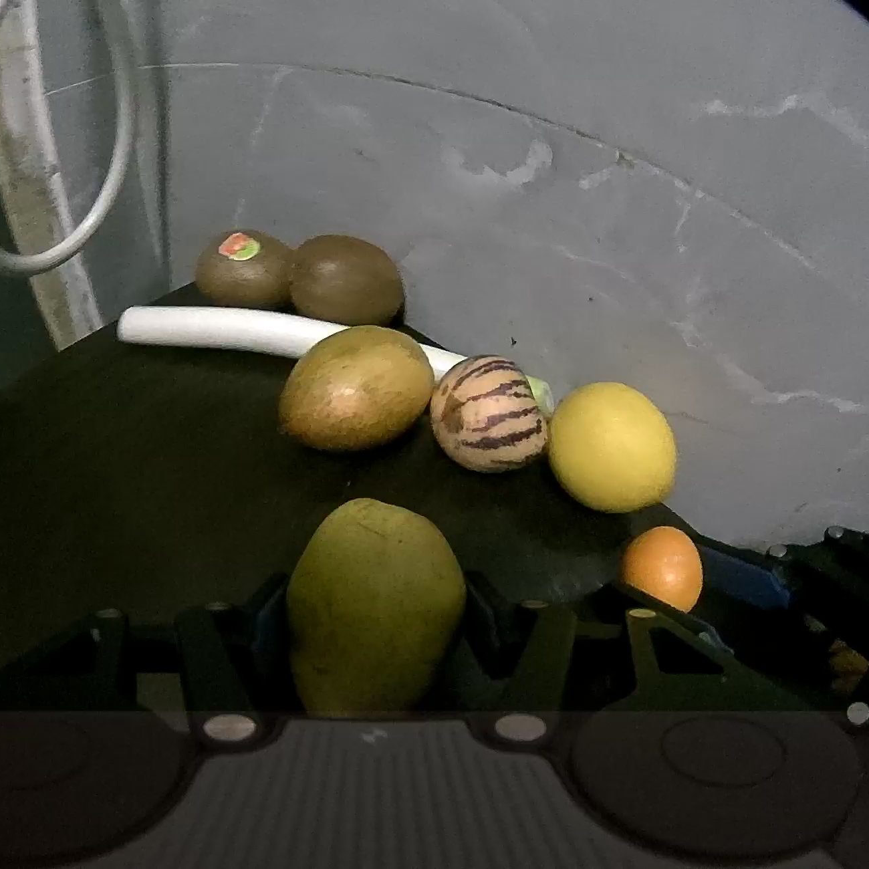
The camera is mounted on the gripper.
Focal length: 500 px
Prompt: Would the pale round fruit at column 609, row 438 have to move leftward in the image to sit directly above or below the brownish-yellow fruit at column 361, row 388?
Response: yes

Prompt: Suppose the planner mirrors the frame horizontally. Which side, left or right, holds the pale round fruit at column 609, row 438?
Response: left

